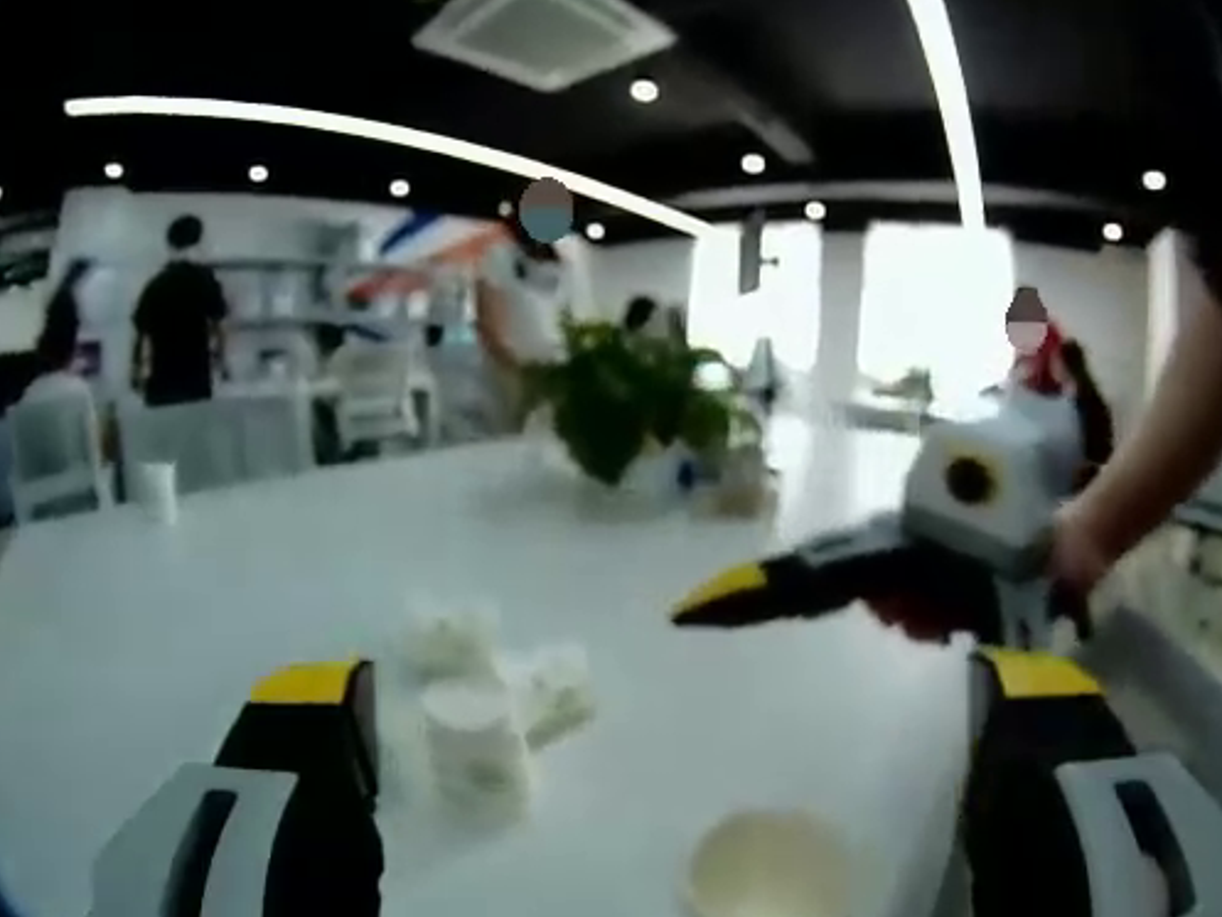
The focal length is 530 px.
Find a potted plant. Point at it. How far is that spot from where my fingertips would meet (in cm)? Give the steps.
Where the fingertips would meet: pixel (648, 641), depth ~ 12.4 cm
Potted plant: pixel (630, 394), depth ~ 77.2 cm
Forward = object depth - fingertip depth = 77.2 - 12.4 = 64.8 cm
Right of the fingertips ~ -3.9 cm
Down from the fingertips ~ -11.7 cm
Straight-line distance = sqrt(forward**2 + right**2 + down**2) = sqrt(64.8**2 + (-3.9)**2 + (-11.7)**2) = 66.0 cm
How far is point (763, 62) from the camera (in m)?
2.66
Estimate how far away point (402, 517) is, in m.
0.75
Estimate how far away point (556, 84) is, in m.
2.36
